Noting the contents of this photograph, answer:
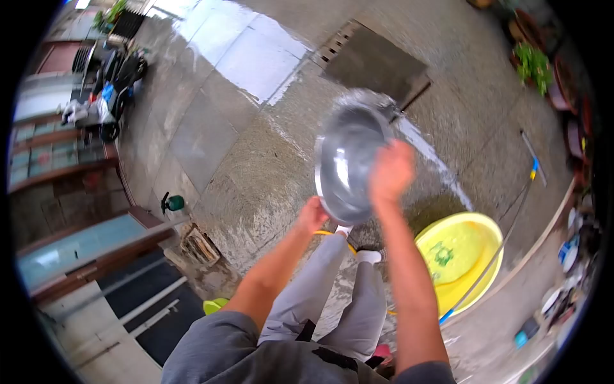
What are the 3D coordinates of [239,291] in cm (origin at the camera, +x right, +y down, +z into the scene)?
(-13.1, 21.2, 31.9)

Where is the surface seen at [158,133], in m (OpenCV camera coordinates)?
(-1.466, -0.474, 1.482)

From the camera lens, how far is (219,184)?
1281 millimetres

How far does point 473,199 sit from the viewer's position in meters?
0.82

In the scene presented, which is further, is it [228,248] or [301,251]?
[228,248]

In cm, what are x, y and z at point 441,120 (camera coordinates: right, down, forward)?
(70.3, -31.9, 82.3)

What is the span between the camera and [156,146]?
1.50m

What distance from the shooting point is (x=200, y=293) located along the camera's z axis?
5.336 ft

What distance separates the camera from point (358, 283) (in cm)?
76.1

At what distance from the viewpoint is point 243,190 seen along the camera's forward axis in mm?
1232

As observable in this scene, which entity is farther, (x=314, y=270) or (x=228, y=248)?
(x=228, y=248)

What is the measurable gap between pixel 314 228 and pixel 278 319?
0.948ft

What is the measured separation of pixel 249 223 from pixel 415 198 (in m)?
1.03

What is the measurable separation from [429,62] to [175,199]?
2.00m

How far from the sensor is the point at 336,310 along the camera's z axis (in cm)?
115.3

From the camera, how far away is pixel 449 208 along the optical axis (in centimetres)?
88.3

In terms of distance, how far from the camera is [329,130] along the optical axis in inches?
23.67

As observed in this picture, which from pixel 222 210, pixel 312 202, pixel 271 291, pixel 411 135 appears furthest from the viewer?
pixel 222 210

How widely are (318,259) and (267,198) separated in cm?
60.3

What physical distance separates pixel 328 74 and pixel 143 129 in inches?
85.53

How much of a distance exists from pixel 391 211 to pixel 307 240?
10.63 inches

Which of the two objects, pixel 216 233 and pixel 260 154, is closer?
pixel 260 154

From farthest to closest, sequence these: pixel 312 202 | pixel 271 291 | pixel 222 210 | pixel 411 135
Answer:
1. pixel 222 210
2. pixel 411 135
3. pixel 312 202
4. pixel 271 291
